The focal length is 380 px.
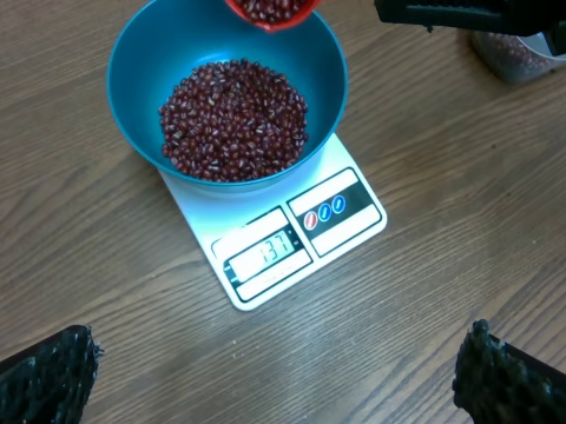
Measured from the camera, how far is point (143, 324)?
311 mm

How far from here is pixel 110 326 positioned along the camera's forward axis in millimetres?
309

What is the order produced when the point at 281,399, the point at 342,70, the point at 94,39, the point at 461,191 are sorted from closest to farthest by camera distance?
the point at 342,70 → the point at 281,399 → the point at 461,191 → the point at 94,39

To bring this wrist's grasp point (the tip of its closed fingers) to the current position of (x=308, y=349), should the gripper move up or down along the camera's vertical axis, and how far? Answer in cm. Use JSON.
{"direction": "down", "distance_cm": 7.9}

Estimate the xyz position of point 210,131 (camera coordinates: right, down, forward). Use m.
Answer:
(-0.057, -0.064, 0.304)

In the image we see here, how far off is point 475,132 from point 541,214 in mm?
100

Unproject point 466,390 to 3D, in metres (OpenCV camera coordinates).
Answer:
(0.047, 0.046, 0.097)

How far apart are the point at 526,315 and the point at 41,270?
16.46 inches

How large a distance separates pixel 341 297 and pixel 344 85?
0.565 feet

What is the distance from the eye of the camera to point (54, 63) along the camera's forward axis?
378 mm

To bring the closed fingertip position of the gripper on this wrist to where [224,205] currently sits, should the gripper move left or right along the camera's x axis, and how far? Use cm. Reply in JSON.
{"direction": "left", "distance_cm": 4.8}

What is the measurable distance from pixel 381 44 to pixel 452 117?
0.357 ft

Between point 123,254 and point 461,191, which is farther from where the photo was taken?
point 461,191

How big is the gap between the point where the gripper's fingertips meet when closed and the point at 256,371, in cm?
23.2

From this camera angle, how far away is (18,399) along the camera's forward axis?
7.0 centimetres

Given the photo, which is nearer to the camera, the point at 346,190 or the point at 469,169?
the point at 346,190

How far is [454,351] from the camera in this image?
32.0 centimetres

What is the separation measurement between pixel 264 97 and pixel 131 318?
213 mm

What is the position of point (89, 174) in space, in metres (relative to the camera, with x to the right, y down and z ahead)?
(-0.176, -0.034, 0.346)

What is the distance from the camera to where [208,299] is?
1.050ft

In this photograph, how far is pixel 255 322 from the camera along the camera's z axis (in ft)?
1.041

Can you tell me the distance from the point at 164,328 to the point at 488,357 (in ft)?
0.900

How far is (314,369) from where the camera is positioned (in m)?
0.309

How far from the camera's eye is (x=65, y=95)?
36.8 centimetres

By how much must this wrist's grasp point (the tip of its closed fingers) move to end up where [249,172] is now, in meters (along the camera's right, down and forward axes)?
(-0.025, -0.064, 0.201)

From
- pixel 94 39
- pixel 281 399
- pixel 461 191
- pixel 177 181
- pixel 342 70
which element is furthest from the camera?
pixel 94 39

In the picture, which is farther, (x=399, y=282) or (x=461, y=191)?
(x=461, y=191)
